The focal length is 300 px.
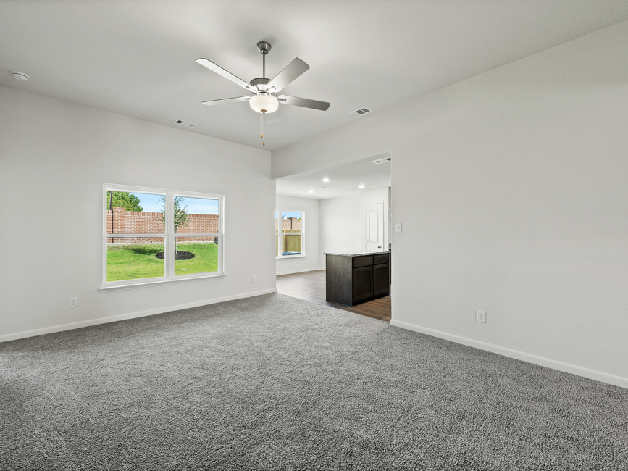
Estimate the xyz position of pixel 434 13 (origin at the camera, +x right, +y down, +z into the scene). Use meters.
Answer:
(0.89, -1.64, 2.20)

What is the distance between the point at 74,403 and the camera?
2103mm

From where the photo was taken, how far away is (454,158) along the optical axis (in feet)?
10.5

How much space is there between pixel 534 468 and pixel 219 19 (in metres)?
3.41

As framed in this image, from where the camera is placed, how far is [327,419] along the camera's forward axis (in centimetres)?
189

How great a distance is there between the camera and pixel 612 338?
2.30 meters

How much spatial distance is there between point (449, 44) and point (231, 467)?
336cm

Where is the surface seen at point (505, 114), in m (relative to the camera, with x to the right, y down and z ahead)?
(1.83, -1.16, 2.84)

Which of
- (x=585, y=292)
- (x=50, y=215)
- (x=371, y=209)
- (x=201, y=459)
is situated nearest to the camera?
(x=201, y=459)

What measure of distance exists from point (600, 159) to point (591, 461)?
211 cm

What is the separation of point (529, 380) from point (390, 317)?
1.91 m

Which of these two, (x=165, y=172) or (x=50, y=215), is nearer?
(x=50, y=215)

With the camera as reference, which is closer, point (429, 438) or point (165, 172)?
point (429, 438)

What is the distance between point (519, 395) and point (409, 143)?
8.90 feet

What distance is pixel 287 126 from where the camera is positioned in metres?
4.51

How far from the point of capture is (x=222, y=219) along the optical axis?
5223 mm

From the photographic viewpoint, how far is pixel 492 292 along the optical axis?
294 cm

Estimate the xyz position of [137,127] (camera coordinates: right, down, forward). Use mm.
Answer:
(-2470, -1514, 4305)

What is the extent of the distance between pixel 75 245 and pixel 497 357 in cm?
492

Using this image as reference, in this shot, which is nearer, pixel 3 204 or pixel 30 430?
pixel 30 430

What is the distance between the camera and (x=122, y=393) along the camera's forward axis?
7.33 feet

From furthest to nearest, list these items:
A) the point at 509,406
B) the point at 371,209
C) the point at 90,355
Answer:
the point at 371,209, the point at 90,355, the point at 509,406

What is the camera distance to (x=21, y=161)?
11.4 ft
